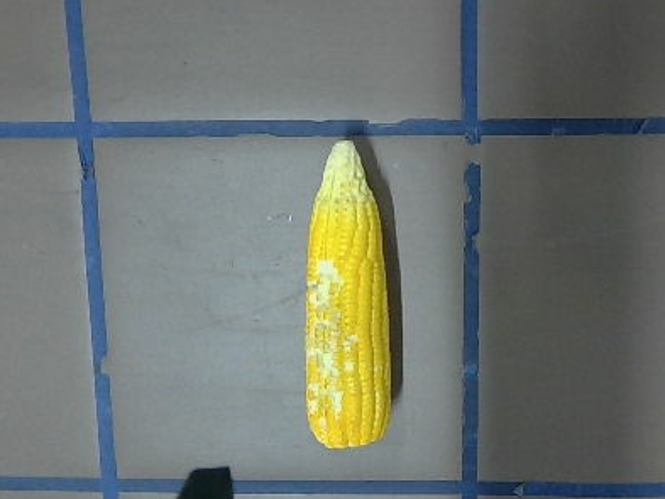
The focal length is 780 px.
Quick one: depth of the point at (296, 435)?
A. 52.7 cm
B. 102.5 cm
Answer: A
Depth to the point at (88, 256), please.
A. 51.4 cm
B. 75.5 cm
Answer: A
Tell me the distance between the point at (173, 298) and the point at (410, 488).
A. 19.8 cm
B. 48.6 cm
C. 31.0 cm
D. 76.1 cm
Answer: A
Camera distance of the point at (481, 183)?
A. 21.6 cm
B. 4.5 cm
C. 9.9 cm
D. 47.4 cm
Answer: D
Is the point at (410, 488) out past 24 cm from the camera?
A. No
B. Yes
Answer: B
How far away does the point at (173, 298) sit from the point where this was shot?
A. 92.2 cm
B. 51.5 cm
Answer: B
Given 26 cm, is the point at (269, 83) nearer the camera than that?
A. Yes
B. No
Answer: B
